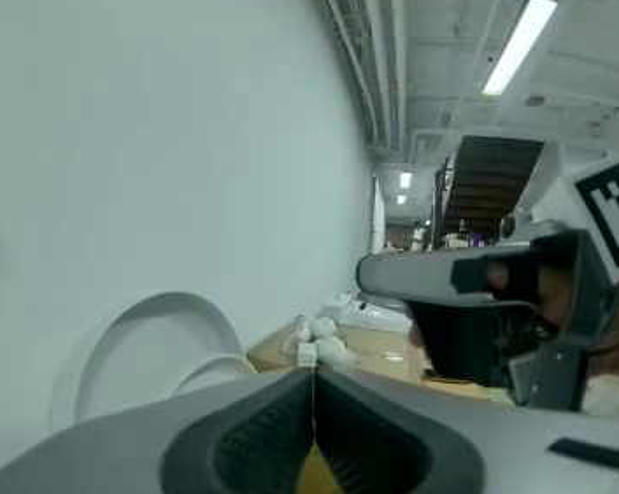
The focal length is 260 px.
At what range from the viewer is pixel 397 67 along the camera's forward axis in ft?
6.205

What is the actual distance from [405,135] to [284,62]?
3113 mm

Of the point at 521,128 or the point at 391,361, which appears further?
the point at 521,128

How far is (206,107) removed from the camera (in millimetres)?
614

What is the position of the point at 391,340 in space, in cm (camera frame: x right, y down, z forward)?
(38.2, 44.1, 117.1)

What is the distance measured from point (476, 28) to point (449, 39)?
0.263 metres

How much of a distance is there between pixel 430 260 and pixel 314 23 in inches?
69.19

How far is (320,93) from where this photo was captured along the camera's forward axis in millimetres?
1484

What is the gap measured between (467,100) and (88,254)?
3.793m

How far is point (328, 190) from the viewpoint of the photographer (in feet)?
6.067

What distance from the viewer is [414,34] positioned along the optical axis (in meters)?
1.852

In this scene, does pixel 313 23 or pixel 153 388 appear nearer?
pixel 153 388

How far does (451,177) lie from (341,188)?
118.00 inches

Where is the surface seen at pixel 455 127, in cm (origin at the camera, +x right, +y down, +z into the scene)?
(196.0, -160.4, 307.9)

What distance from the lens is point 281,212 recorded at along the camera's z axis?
45.06 inches

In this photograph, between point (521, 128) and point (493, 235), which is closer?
point (521, 128)

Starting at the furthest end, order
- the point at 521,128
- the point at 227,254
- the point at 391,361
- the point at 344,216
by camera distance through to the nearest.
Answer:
the point at 521,128
the point at 344,216
the point at 391,361
the point at 227,254

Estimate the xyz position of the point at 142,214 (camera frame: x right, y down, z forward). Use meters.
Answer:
(-0.342, -0.064, 0.487)

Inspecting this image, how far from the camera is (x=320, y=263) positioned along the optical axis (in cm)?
178.7

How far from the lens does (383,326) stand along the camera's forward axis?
2.199m

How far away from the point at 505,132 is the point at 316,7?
10.216ft

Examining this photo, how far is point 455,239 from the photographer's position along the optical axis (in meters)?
3.833

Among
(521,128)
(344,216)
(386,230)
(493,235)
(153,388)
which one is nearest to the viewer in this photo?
(153,388)
